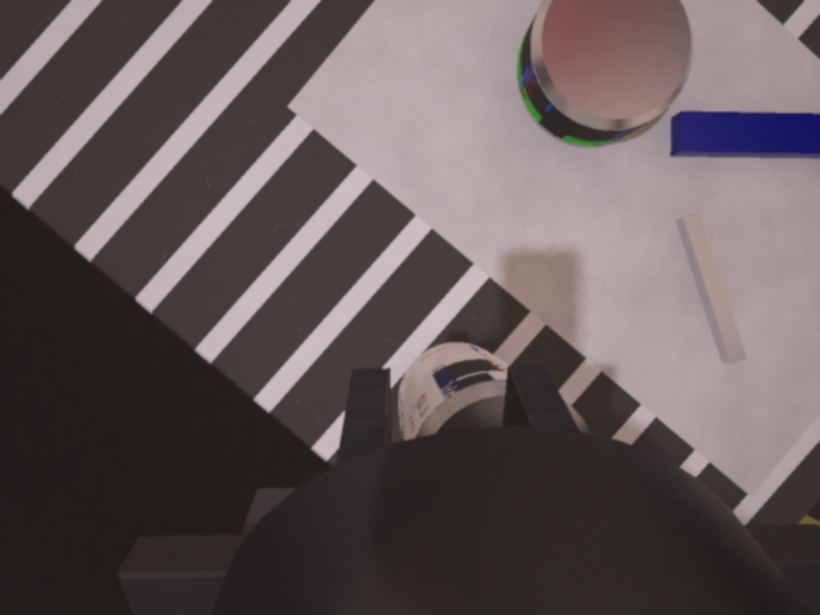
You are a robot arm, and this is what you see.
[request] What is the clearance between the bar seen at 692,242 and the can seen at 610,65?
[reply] 2 inches
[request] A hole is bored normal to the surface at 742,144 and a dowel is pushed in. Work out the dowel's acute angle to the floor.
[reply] 90 degrees
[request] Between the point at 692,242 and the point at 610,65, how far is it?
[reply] 4 inches
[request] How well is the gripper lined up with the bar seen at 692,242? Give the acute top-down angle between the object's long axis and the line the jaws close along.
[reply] 71 degrees
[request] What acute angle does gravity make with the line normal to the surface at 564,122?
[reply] 89 degrees
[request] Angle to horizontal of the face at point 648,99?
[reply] 0 degrees
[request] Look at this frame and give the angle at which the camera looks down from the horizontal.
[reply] 87 degrees
